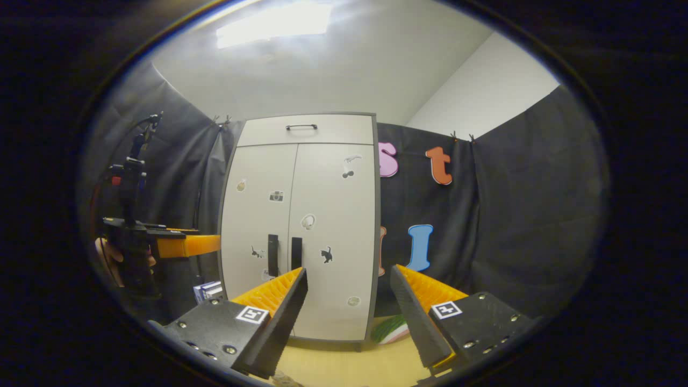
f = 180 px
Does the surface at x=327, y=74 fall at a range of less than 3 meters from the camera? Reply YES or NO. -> YES
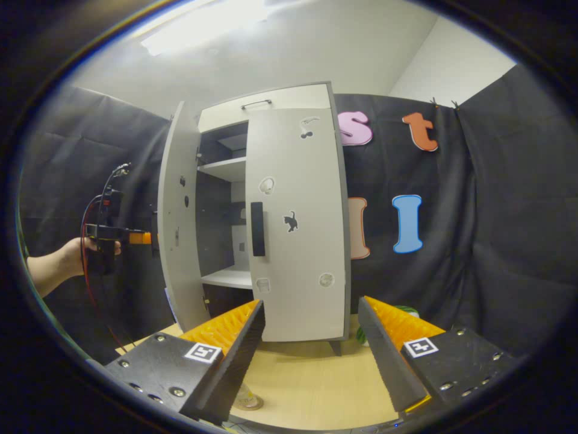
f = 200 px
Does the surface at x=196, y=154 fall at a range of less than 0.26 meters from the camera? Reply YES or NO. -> NO
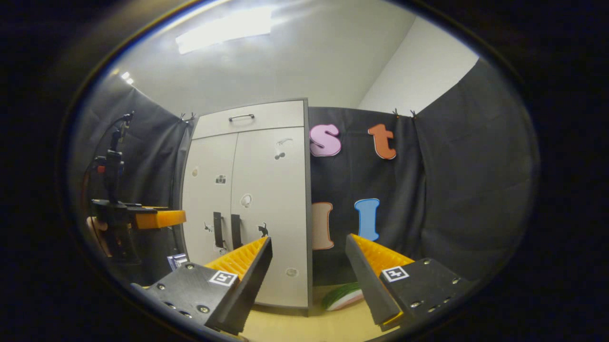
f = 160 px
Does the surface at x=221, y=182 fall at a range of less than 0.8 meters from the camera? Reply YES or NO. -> YES
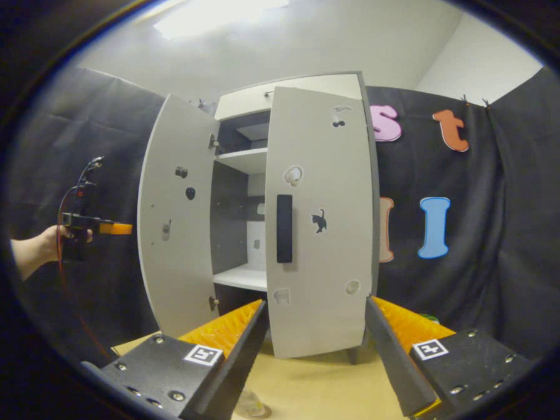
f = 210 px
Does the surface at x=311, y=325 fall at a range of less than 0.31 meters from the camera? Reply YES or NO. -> NO
